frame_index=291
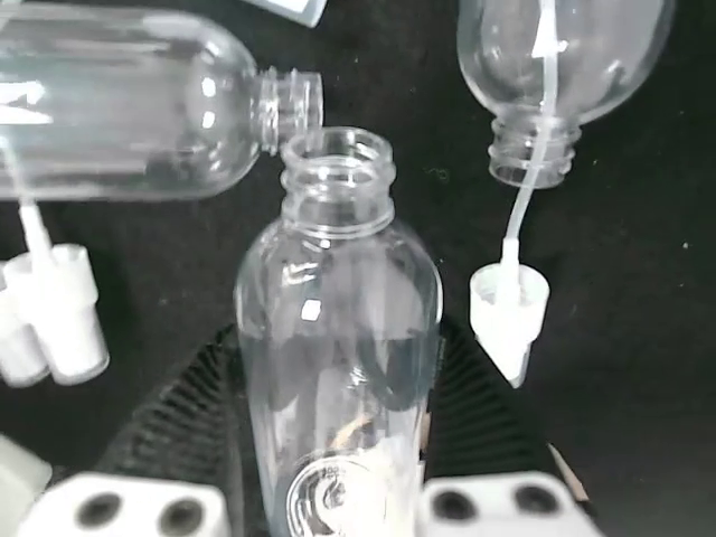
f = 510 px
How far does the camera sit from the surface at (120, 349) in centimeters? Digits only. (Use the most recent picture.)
18.3
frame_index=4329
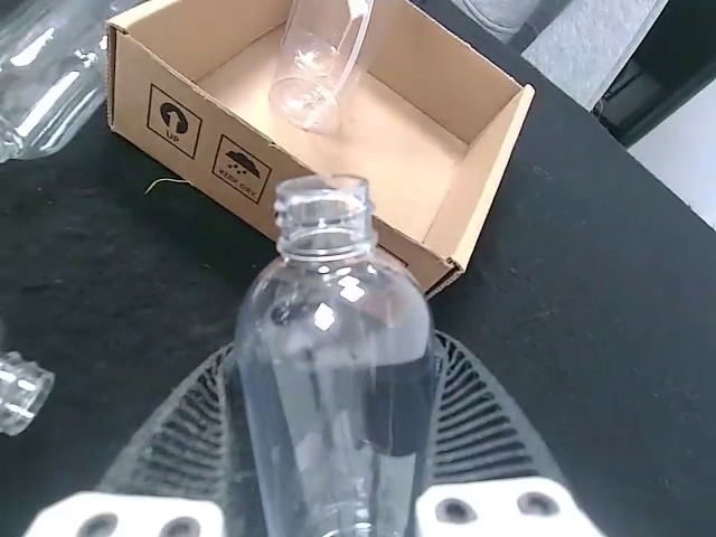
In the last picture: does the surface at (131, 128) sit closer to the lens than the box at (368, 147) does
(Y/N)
Y
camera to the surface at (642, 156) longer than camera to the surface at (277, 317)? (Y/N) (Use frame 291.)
Y
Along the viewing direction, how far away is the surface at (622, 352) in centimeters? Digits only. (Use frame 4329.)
27.5
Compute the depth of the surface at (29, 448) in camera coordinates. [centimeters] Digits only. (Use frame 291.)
21.4
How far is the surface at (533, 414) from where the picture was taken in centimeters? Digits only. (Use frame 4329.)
23.1
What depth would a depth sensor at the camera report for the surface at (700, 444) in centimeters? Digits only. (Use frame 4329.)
26.6
